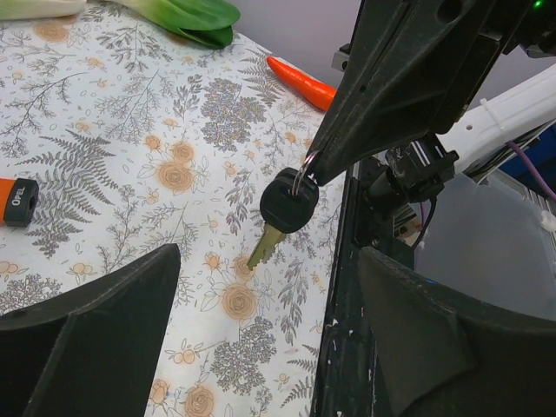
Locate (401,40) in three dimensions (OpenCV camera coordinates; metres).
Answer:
(0.052, -0.068, 0.133)

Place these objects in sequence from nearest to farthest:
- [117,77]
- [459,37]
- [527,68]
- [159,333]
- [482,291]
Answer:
1. [159,333]
2. [459,37]
3. [117,77]
4. [482,291]
5. [527,68]

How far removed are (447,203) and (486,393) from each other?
671 mm

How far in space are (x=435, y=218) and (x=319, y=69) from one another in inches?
14.63

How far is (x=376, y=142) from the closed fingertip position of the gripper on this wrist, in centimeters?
7.4

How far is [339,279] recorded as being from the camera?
453 millimetres

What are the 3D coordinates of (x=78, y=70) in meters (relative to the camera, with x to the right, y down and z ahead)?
(-0.251, -0.183, 0.438)

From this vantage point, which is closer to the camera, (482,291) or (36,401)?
(36,401)

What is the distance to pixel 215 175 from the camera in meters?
0.450

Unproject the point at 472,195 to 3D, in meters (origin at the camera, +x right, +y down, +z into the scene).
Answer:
(0.427, -0.035, 0.718)

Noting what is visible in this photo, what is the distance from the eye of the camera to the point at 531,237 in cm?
73.8

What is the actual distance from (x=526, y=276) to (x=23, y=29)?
921 millimetres

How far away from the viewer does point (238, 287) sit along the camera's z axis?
38.5cm

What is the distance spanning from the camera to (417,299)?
8.8 cm

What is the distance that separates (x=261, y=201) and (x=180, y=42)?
0.509 metres

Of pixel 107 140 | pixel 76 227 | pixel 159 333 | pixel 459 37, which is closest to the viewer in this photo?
pixel 159 333

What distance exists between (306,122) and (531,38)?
1.262 ft

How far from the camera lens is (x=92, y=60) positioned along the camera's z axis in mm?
457

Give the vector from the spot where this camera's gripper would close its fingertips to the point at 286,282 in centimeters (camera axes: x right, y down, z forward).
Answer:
(2.0, 6.9, 26.6)

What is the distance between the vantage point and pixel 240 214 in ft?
1.430

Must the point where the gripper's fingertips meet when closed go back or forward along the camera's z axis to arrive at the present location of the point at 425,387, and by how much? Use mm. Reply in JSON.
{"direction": "back", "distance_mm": 66}

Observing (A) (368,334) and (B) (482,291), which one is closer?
(A) (368,334)

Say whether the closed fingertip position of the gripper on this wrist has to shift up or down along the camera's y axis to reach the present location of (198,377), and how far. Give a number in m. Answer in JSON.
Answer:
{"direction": "down", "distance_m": 0.139}

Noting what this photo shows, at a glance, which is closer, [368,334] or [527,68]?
[368,334]

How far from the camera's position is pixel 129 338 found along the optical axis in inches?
3.86

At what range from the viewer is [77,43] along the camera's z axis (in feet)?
1.509

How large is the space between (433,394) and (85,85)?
1.612 feet
